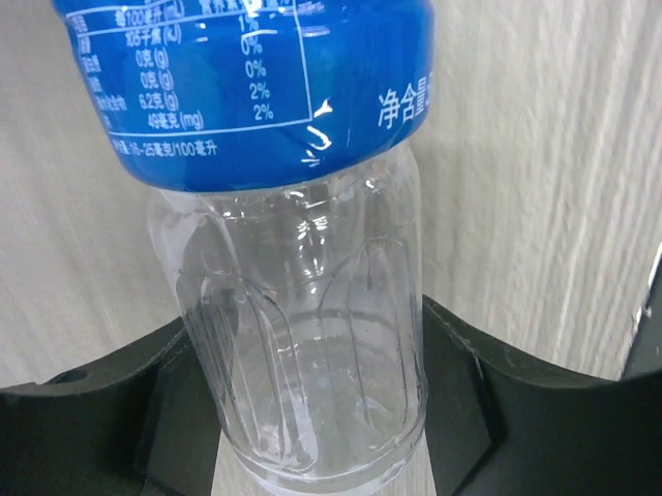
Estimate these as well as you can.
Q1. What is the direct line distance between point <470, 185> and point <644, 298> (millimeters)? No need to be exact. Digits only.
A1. 83

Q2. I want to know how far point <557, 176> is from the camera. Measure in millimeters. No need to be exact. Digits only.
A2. 135

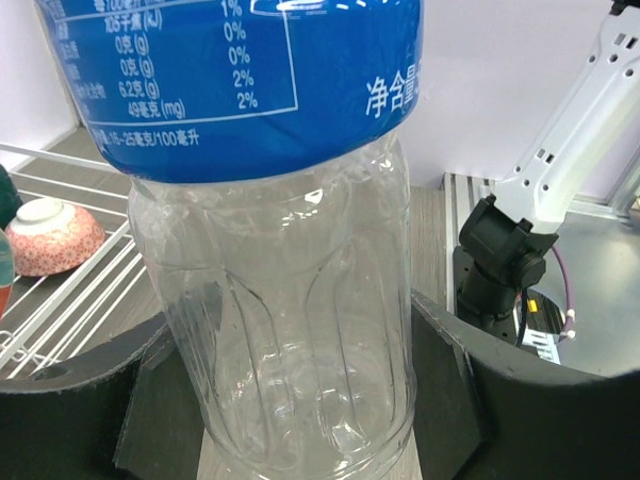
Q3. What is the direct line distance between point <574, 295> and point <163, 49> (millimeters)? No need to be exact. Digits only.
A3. 624

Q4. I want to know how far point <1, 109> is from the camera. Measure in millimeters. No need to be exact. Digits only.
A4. 676

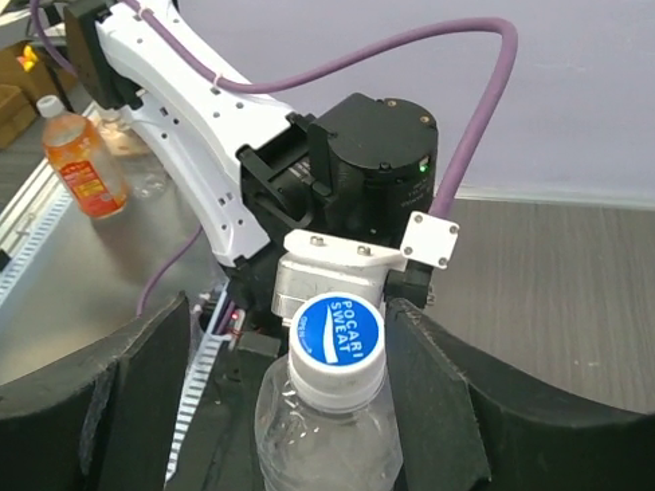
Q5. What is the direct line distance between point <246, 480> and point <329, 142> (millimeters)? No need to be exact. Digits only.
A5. 425

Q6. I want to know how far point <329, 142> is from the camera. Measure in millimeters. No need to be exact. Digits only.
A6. 267

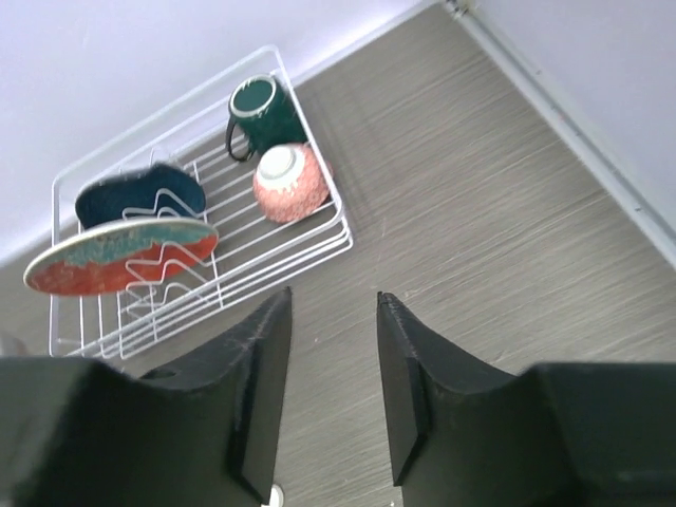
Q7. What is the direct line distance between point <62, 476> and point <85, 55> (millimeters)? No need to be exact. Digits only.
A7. 690

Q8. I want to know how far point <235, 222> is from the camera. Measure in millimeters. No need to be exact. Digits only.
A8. 612

